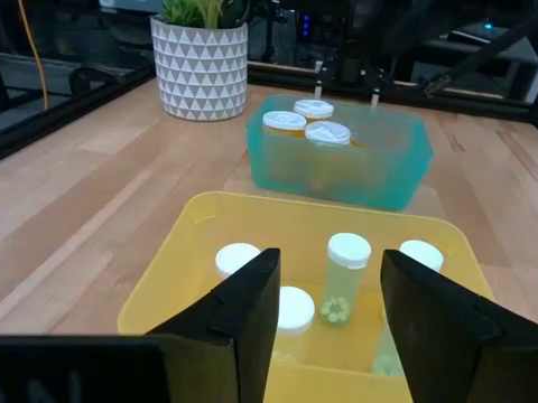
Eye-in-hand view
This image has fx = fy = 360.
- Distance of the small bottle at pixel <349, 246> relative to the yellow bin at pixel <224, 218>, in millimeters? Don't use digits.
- Ninety-four millimetres.
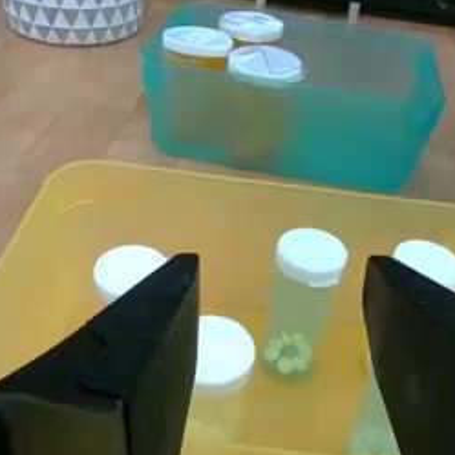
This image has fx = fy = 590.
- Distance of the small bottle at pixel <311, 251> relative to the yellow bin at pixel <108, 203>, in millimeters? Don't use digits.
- Ninety-four millimetres.
